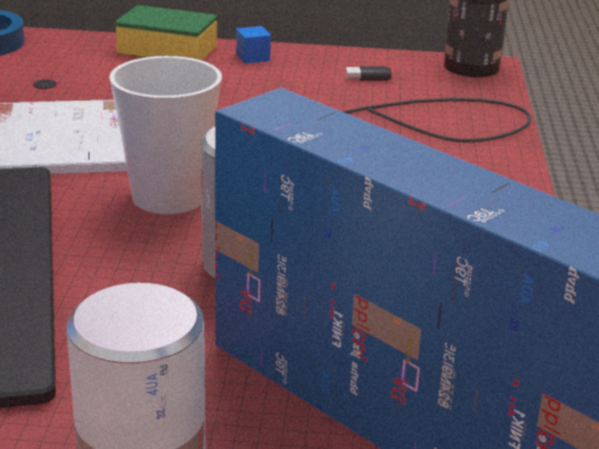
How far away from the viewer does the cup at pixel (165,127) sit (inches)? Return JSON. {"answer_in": 34.5}
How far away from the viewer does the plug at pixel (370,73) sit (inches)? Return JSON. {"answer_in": 47.2}
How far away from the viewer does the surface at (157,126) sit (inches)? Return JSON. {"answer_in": 34.5}
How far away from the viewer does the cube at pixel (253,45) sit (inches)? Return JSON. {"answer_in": 48.5}
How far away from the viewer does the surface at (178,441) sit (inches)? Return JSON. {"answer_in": 23.8}
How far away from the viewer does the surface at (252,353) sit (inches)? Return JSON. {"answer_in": 29.0}
